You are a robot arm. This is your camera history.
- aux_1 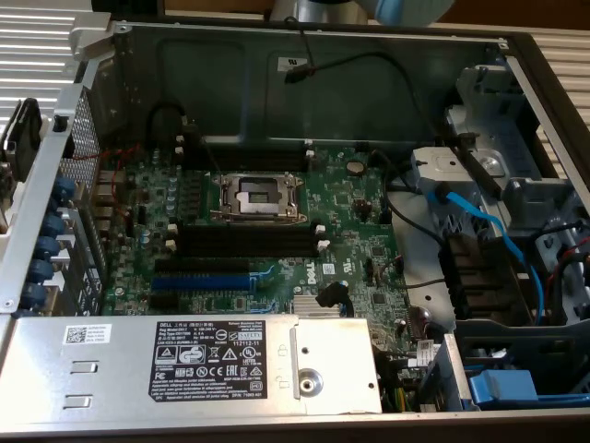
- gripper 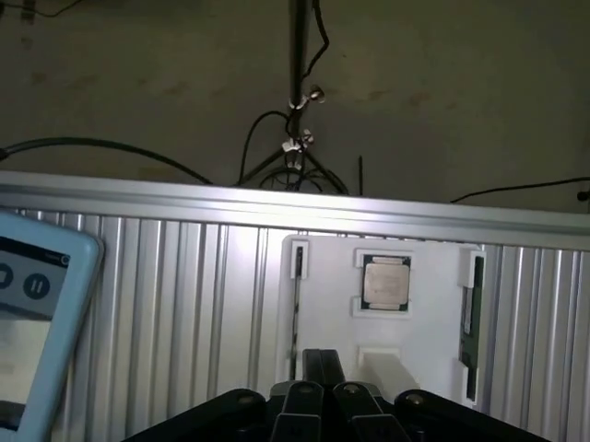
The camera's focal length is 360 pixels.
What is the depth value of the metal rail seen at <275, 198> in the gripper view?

0.363 m

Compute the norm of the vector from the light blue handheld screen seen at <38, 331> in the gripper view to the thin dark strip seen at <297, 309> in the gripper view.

0.237 m

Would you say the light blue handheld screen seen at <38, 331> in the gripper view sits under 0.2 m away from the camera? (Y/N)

N

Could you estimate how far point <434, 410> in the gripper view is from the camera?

0.096 m

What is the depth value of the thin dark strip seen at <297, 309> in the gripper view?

0.354 m

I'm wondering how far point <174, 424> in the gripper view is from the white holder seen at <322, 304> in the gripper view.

0.275 m

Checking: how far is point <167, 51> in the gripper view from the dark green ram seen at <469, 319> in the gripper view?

1.267 m

